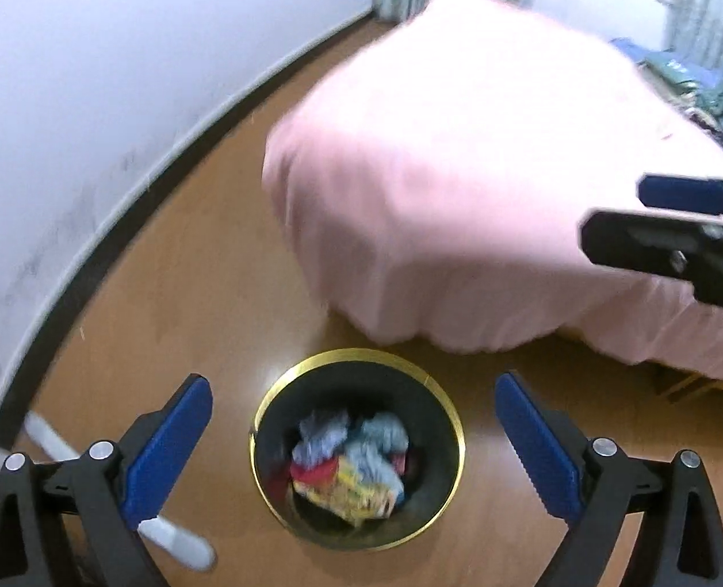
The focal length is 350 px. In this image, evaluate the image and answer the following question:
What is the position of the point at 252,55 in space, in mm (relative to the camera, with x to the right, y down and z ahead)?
(-379, -838, 1000)

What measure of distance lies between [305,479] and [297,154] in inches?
18.45

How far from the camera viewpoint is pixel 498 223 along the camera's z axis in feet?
1.13

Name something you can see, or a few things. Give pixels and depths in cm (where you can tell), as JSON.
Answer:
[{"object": "pale wall", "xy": [60, 47]}, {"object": "round black bin", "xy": [357, 449], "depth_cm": 53.4}, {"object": "pink blanket", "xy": [463, 179], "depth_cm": 36.1}, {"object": "brown wooden floor", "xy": [210, 271], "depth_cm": 76.4}]

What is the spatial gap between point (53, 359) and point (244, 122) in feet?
3.25

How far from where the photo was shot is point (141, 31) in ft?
1.72

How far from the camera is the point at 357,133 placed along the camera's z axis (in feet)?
1.26

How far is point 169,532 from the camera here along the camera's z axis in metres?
0.43

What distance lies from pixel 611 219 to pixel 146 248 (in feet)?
3.10

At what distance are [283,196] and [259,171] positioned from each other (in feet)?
2.02

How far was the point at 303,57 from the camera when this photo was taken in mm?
1359

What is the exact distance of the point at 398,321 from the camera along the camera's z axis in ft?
1.54

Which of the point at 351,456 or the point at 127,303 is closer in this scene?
the point at 351,456

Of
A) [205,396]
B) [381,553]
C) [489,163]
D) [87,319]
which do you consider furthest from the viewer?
[87,319]

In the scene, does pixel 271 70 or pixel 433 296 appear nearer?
pixel 433 296

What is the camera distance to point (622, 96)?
0.74 metres

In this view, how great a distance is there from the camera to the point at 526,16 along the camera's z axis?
1.12 metres

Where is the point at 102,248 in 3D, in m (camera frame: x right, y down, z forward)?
(-0.628, -0.103, 0.686)
